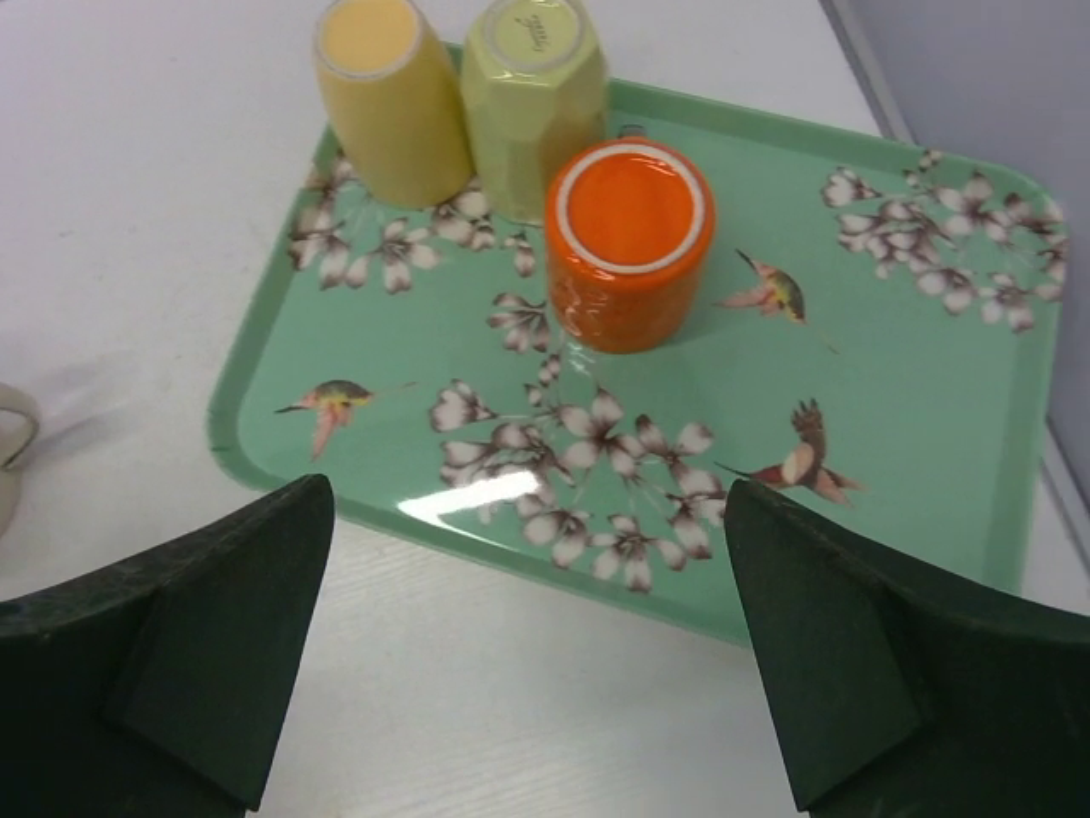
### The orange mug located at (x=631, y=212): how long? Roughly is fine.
0.11 metres.

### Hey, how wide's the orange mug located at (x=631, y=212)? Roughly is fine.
0.08 metres.

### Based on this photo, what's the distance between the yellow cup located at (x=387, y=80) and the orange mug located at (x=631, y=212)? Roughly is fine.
0.14 metres.

